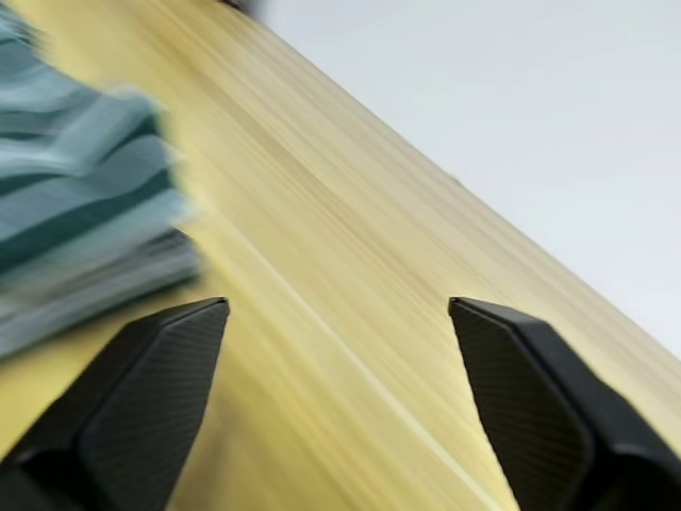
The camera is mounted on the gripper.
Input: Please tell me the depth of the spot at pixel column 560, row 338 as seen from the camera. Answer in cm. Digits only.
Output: 6.6
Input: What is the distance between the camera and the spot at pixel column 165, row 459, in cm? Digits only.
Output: 6.8
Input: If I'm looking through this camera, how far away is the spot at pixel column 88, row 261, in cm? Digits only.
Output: 12.8
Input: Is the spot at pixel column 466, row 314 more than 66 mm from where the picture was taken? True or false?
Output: true
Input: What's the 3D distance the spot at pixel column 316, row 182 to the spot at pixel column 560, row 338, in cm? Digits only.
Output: 26.6
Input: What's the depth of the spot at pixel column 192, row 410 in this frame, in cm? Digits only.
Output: 8.1
